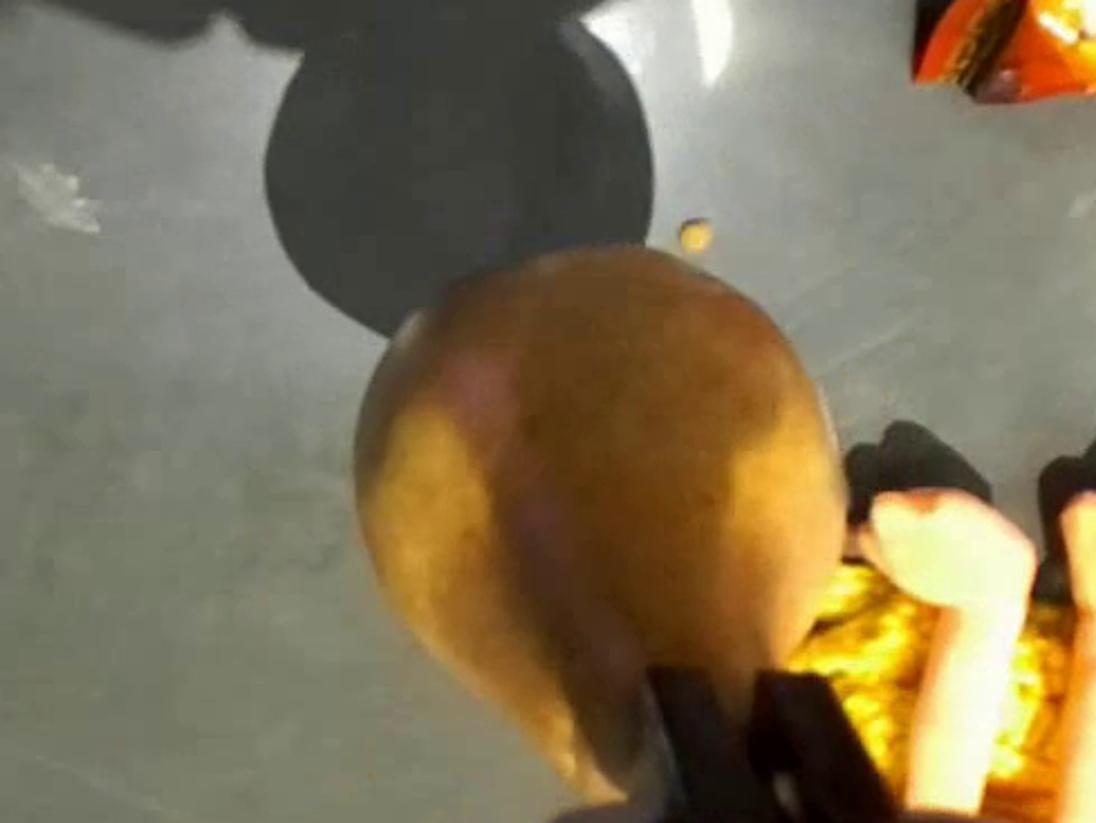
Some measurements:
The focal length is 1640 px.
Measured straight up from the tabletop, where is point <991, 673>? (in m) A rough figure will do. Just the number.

0.04

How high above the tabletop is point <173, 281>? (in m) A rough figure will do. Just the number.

0.00

